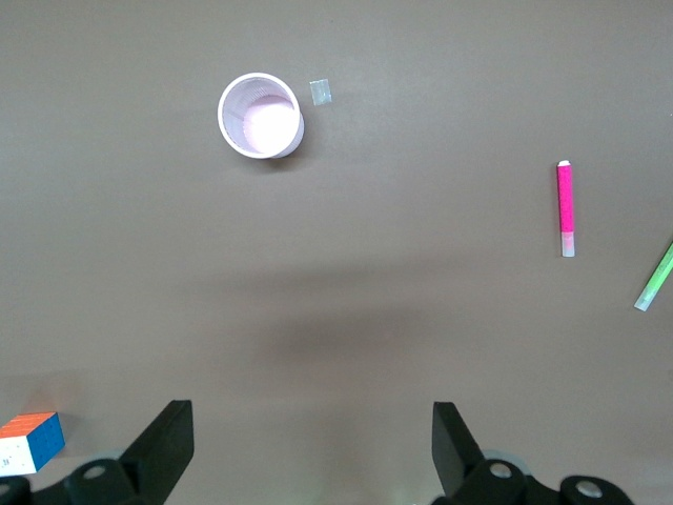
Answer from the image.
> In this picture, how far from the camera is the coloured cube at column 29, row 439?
0.565 m
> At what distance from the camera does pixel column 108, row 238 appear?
0.566 m
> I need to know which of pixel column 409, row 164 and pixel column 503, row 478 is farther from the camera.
Pixel column 409, row 164
